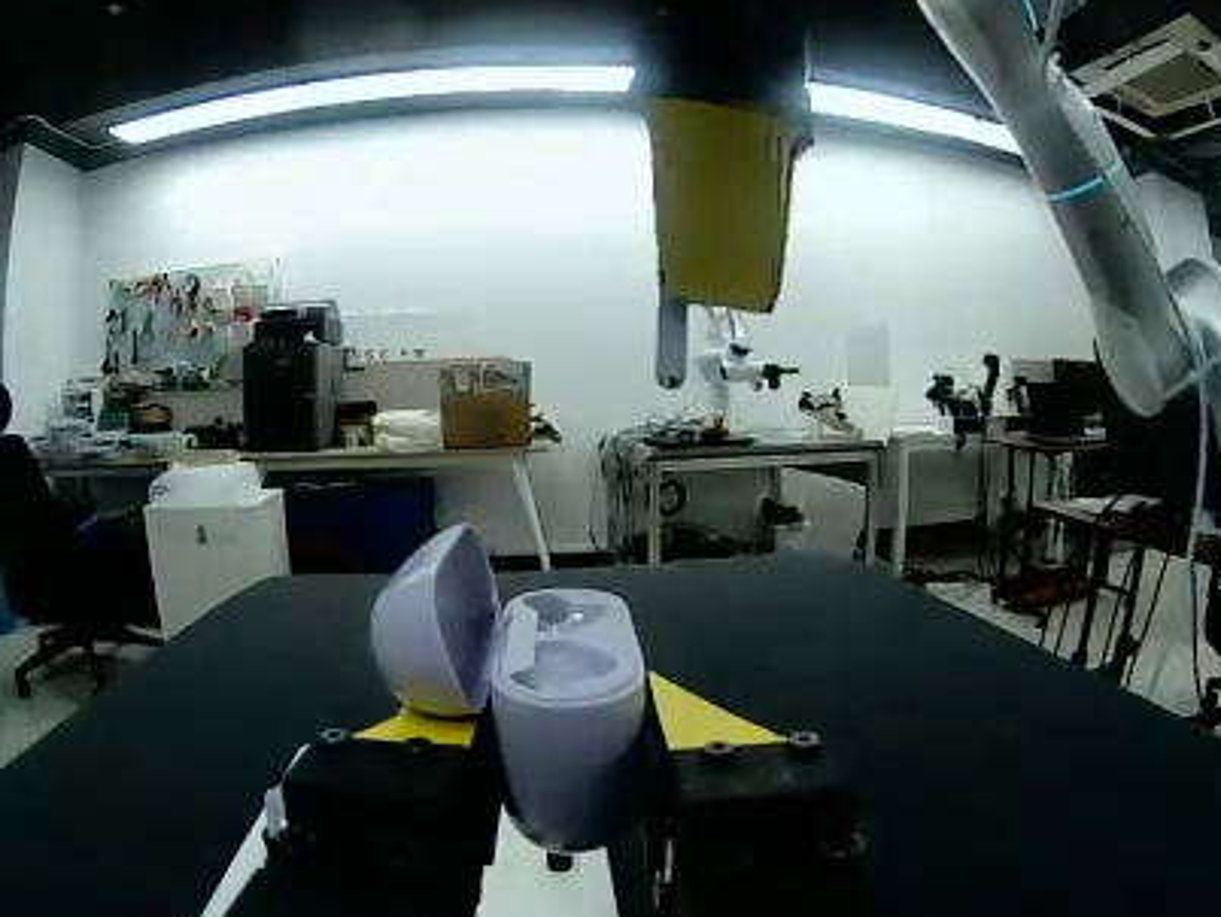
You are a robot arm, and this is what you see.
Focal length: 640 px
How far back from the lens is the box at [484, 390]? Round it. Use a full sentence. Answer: The camera sees the box at [484, 390] at a depth of 248 cm.
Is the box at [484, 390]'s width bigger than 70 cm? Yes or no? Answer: No
